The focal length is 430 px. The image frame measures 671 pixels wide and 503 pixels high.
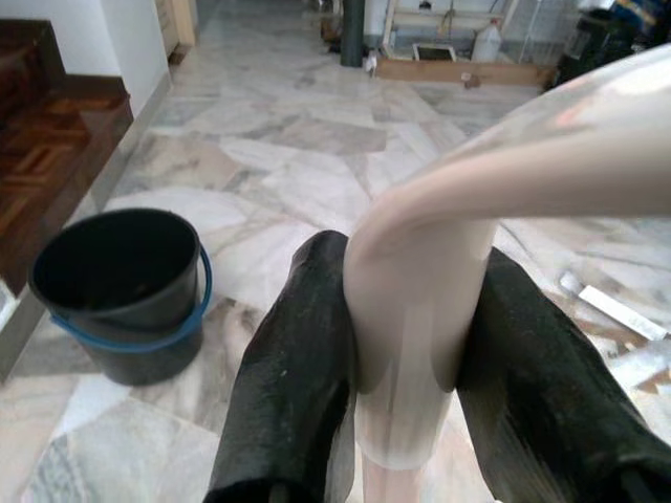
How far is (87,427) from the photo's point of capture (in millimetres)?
806

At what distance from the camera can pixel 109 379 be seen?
2.888ft

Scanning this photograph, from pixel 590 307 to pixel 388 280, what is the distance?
125.6 centimetres

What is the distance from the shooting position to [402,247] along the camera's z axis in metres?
0.057

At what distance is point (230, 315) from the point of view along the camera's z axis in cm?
102.7

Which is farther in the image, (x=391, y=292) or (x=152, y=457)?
(x=152, y=457)

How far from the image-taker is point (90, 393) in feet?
2.807

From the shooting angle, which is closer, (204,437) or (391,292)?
(391,292)

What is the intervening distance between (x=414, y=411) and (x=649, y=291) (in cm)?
139.8

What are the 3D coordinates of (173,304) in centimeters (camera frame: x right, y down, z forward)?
(-29.1, 10.6, 75.2)

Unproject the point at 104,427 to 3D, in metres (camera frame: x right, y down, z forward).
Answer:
(-0.448, 0.351, 0.808)

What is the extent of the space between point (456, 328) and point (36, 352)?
110.8 centimetres

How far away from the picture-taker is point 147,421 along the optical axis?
2.692ft

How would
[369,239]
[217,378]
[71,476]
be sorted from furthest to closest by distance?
[217,378]
[71,476]
[369,239]

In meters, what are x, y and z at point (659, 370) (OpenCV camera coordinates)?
(0.728, 0.282, 0.945)

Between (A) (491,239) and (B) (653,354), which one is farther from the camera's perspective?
(B) (653,354)

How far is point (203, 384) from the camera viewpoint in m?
0.889

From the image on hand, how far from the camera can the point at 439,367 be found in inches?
3.04

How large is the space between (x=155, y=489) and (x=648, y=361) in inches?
41.75

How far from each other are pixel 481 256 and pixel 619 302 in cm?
132.5

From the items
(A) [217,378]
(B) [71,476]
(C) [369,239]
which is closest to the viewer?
(C) [369,239]

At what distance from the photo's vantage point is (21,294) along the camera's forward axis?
3.018ft

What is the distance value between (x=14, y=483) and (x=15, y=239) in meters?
0.491
